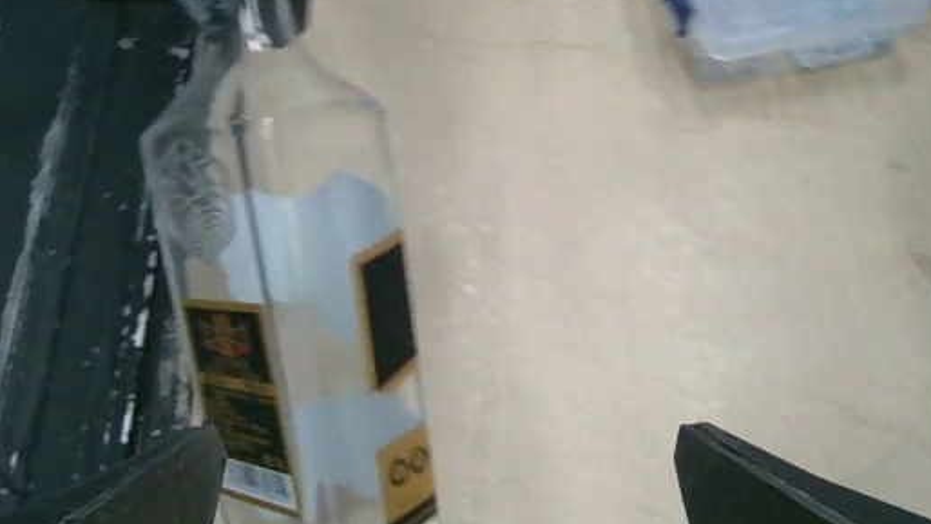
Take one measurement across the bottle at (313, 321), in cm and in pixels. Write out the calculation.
True span ≈ 7.5 cm
Edge pixels: (186, 341), (410, 306)
Span in the image = √((410 - 186)² + (341 - 306)²) = 227 px
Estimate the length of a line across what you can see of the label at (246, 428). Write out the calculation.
True span ≈ 6.9 cm
Edge pixels: (221, 302), (262, 504)
Span in the image = √((262 - 221)² + (504 - 302)²) = 206 px
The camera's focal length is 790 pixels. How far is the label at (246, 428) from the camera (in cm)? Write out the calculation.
Depth = focal length × true span / span in the image = 790 × 6.9 / 206 = 26.5 cm
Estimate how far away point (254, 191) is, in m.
0.235
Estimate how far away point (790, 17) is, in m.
0.421
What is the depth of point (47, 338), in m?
0.370
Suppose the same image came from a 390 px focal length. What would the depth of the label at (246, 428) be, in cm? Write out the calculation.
Depth = focal length × true span / span in the image = 390 × 6.9 / 206 = 13.1 cm
